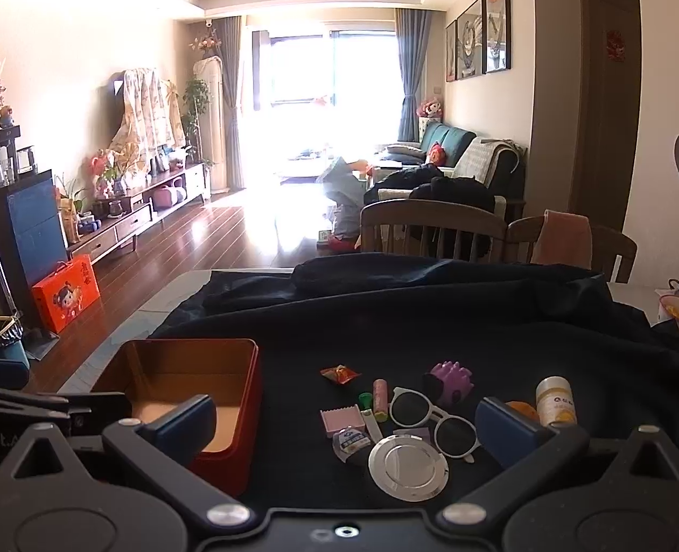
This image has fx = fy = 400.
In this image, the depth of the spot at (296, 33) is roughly 4508 millimetres.
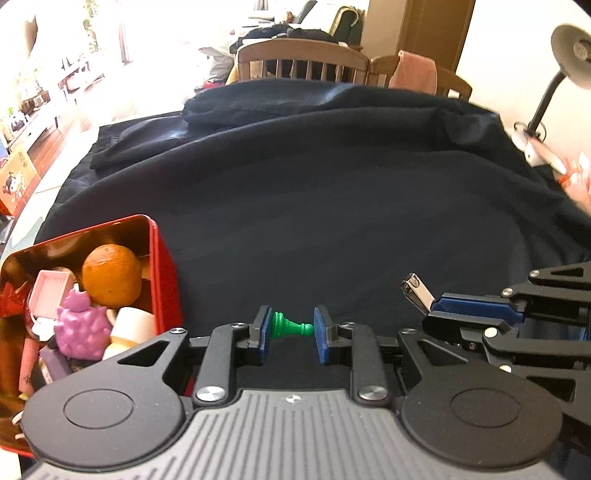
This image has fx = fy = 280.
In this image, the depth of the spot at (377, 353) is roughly 80 millimetres.
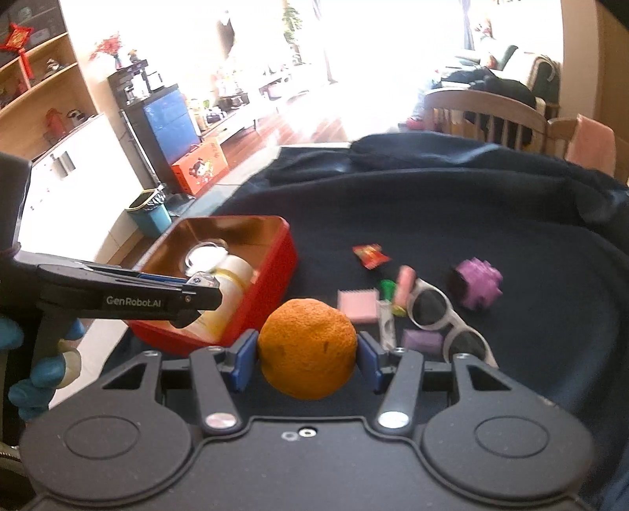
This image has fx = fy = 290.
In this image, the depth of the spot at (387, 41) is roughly 3319 millimetres.
